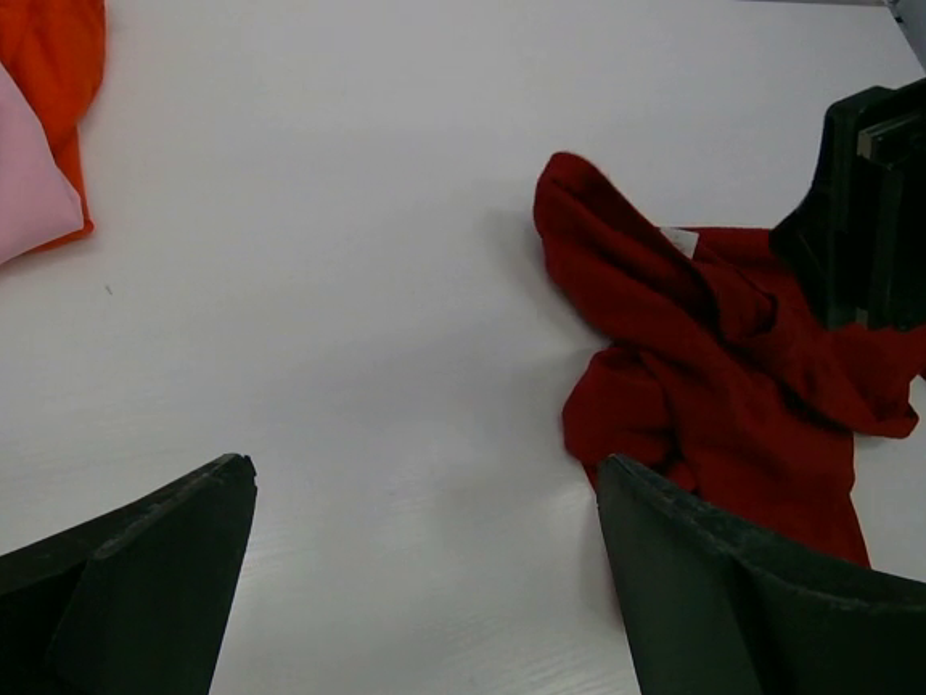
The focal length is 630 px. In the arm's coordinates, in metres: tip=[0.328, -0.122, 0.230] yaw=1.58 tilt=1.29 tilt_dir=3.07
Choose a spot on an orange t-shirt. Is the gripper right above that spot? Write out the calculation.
Orange t-shirt: at (49, 41)
Spot straight below the gripper: (337, 570)
Gap right in the picture ≈ -0.192 m
Gap up in the picture ≈ 0.294 m
Picture right, in the arm's axes = (cos(yaw), sin(yaw)) = (cos(1.58), sin(1.58)) = (-0.009, 1.000)
Picture up, in the arm's axes = (-sin(yaw), cos(yaw)) = (-1.000, -0.009)
Move = gap right × picture right + gap up × picture up = -0.192 × (-0.009, 1.000) + 0.294 × (-1.000, -0.009) = (-0.292, -0.195) m
Goal = tip + move = (0.328, -0.122) + (-0.292, -0.195) = (0.036, -0.317) m
Length of the move = √((-0.292)² + (-0.195)²) = 0.351 m
Lined up (within 0.02 m)? 0.351 ≥ 0.02, so no
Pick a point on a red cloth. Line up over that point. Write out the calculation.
Red cloth: at (721, 385)
Spot straight below the gripper: (337, 570)
Gap right in the picture ≈ 0.226 m
Gap up in the picture ≈ 0.113 m
Picture right, in the arm's axes = (cos(yaw), sin(yaw)) = (cos(1.58), sin(1.58)) = (-0.009, 1.000)
Picture up, in the arm's axes = (-sin(yaw), cos(yaw)) = (-1.000, -0.009)
Move = gap right × picture right + gap up × picture up = 0.226 × (-0.009, 1.000) + 0.113 × (-1.000, -0.009) = (-0.115, 0.225) m
Goal = tip + move = (0.328, -0.122) + (-0.115, 0.225) = (0.213, 0.103) m
Length of the move = √((-0.115)² + 0.225²) = 0.253 m
Already lined up (within 0.02 m)? 0.253 ≥ 0.02, so no
